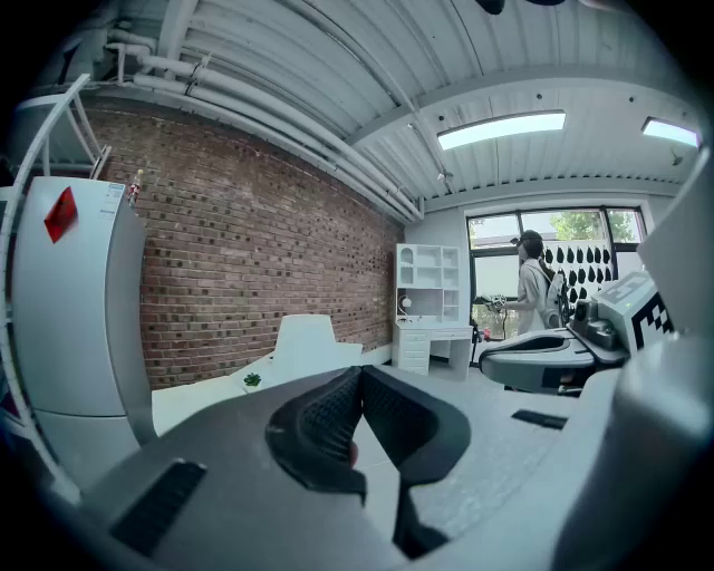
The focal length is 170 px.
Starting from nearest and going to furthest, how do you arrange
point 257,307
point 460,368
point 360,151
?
point 257,307 → point 360,151 → point 460,368

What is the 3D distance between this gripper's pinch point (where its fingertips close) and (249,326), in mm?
1394

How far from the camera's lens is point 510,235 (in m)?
2.264

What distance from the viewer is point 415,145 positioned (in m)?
1.728

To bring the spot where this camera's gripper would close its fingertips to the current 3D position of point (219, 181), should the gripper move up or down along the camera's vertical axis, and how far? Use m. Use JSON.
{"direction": "up", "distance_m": 0.852}

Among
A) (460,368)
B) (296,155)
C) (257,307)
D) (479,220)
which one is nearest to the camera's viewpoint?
(257,307)

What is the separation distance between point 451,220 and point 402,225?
96.0 centimetres

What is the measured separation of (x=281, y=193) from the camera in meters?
1.394

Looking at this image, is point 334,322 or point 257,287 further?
point 334,322

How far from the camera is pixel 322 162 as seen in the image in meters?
1.580

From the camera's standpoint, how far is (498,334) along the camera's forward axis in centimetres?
241.6

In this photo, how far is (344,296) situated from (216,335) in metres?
1.334

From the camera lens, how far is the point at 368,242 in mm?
2387

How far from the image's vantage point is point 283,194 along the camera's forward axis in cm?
141.1

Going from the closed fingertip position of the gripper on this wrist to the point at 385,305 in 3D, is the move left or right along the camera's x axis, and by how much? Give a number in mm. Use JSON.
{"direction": "right", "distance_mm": 427}

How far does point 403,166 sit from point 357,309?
7.049 feet

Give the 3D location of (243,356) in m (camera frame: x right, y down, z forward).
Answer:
(-0.894, 0.568, 1.114)

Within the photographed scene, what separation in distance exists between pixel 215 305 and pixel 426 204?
11.750 ft

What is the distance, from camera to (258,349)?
1.207m

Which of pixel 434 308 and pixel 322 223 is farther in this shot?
pixel 434 308

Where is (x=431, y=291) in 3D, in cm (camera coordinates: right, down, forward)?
(117.8, 12.6, 260.6)

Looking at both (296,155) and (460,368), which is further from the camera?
(460,368)

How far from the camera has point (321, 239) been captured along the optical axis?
68.97 inches

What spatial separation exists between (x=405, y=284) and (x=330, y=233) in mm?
1314

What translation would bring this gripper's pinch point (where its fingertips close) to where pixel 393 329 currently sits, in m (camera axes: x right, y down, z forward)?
(0.546, 0.673, 2.489)

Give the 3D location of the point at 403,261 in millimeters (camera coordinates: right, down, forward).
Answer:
(688, -343, 2524)

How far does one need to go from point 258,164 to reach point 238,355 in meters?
1.627
